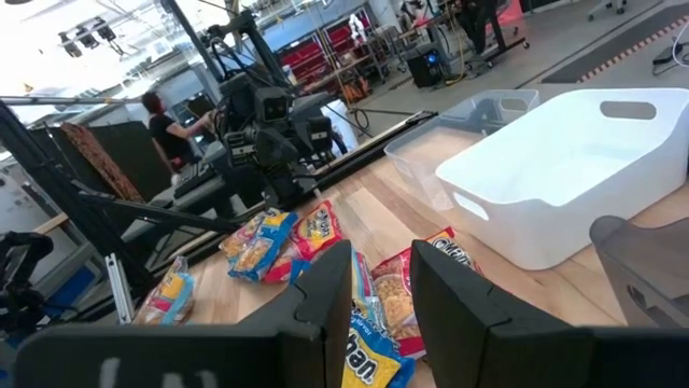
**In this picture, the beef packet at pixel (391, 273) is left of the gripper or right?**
The lateral correction needed for the beef packet at pixel (391, 273) is to the right.

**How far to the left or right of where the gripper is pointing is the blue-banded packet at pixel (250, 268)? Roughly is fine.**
The lateral move that lines the hand up with the blue-banded packet at pixel (250, 268) is 15 centimeters to the left.

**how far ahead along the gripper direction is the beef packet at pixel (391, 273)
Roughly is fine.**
The forward distance from the fingertips along the gripper's axis to the beef packet at pixel (391, 273) is 19 centimeters.

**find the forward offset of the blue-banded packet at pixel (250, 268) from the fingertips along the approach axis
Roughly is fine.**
Along the gripper's pointing direction, the blue-banded packet at pixel (250, 268) lies ahead of the fingertips by 33 centimeters.

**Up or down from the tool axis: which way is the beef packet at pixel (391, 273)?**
In the gripper's frame, pointing straight at the beef packet at pixel (391, 273) requires the gripper to move down.

